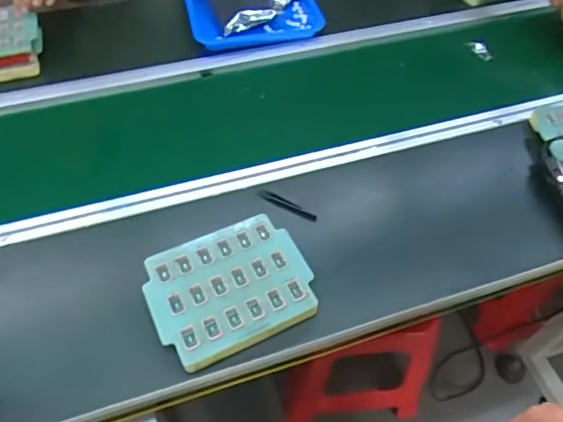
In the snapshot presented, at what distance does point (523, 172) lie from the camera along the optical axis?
3.290 feet

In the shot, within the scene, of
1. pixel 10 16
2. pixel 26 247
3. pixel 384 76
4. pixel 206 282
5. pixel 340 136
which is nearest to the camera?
pixel 206 282

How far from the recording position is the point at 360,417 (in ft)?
4.24

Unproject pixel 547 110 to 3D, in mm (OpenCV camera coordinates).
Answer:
(529, -200, 945)

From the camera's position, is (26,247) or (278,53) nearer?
(26,247)

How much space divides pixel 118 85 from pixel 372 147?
0.55m

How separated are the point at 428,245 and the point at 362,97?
434 millimetres

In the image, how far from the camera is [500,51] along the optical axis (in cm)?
120.3

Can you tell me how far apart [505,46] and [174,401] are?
1.12m

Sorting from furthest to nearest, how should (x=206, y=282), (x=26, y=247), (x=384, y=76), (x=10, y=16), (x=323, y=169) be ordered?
(x=384, y=76)
(x=10, y=16)
(x=323, y=169)
(x=26, y=247)
(x=206, y=282)

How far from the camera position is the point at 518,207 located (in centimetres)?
104.6

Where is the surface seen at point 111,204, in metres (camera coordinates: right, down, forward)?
(-0.282, -0.011, 0.795)

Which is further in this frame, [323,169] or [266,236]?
[323,169]

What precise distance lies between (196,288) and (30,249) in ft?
0.97

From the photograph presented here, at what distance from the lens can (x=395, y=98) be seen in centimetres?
127.3

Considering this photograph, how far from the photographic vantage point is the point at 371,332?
72.0 centimetres

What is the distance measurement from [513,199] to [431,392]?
1.909 ft

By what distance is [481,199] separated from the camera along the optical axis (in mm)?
1027

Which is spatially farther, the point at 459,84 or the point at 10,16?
the point at 459,84

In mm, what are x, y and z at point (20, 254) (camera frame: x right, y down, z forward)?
(-415, 70, 767)

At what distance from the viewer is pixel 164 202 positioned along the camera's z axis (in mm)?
805

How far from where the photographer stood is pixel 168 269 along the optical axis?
698 millimetres

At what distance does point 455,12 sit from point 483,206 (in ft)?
1.54
